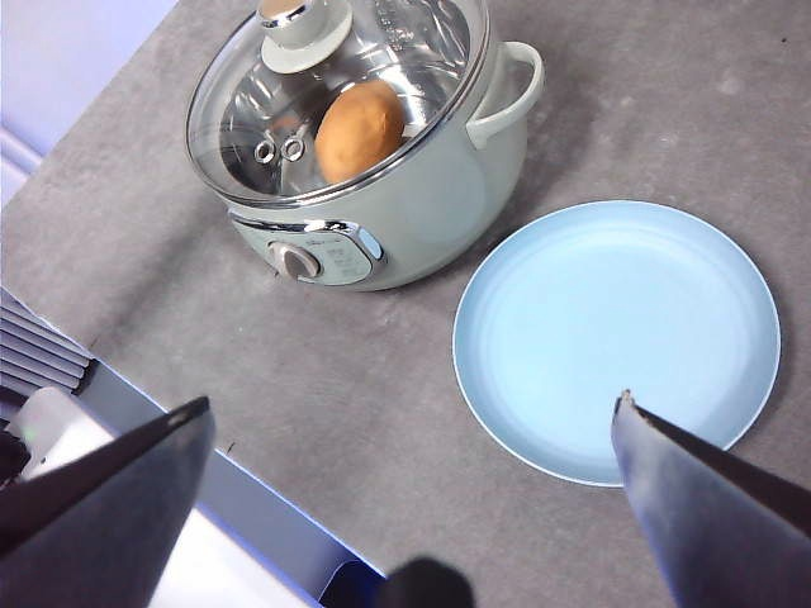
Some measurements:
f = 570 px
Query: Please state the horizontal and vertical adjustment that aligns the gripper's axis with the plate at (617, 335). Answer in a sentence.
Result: It's 5.4 inches right and 3.5 inches down in the gripper's frame.
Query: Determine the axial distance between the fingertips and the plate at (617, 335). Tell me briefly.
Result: Still 9.3 inches.
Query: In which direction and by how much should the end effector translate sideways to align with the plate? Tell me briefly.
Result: 5.4 inches right.
